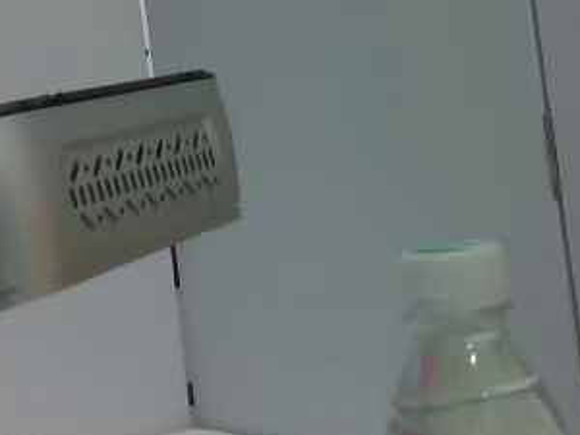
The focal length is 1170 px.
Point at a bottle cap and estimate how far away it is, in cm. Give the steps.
Location: (447, 279)
Opposite edges: (405, 286), (506, 271)
Size in the image = sqrt((506 - 405)**2 + (286 - 271)**2) = 102 px
Real size ~ 3.1 cm
Depth = focal length * real size / size in the image = 1170 * 3.1 / 102 = 35.6 cm
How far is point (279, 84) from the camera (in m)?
0.817
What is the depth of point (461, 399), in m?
0.346
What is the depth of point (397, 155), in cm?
72.9
